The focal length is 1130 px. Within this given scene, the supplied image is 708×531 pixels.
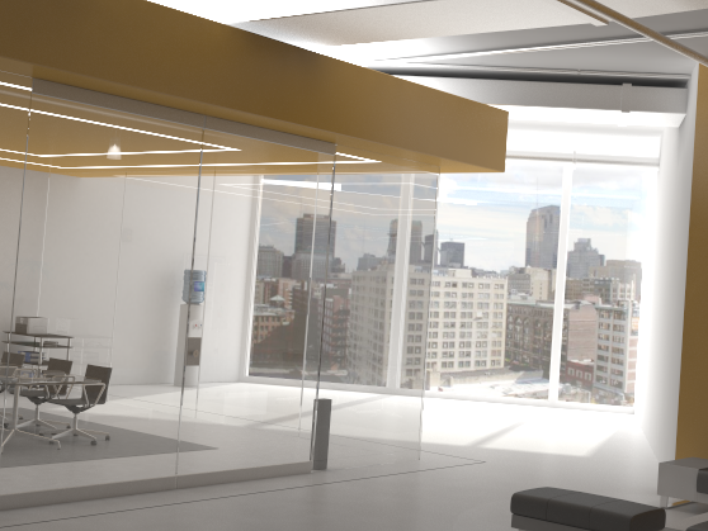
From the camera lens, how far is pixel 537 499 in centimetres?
824

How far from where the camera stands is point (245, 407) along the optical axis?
10544 mm

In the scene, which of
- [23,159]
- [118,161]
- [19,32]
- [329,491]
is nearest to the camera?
[19,32]

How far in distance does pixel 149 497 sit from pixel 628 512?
400 centimetres

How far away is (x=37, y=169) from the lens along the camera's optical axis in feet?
28.9

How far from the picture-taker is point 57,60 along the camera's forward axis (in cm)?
831

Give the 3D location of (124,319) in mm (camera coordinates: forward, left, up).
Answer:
(9483, 1888, -450)

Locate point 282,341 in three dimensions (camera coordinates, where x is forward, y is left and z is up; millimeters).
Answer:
(10868, 680, -728)

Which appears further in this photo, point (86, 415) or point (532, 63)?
point (532, 63)

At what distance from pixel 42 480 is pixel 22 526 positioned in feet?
2.58

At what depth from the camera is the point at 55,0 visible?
8.27 meters

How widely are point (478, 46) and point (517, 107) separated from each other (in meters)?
1.48

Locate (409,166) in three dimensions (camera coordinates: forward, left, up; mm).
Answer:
(12188, -603, 1075)

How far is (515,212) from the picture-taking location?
1983 cm

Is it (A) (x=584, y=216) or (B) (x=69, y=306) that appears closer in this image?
(B) (x=69, y=306)

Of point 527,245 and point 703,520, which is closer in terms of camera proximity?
point 703,520

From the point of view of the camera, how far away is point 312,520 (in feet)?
29.5

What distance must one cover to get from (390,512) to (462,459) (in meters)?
3.42

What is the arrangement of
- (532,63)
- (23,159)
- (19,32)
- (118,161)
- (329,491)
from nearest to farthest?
(19,32) → (23,159) → (118,161) → (329,491) → (532,63)

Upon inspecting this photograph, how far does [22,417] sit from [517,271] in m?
12.3

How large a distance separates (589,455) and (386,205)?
4.30 m

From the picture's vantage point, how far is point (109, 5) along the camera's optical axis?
8620 millimetres

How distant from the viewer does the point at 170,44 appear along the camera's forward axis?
907cm
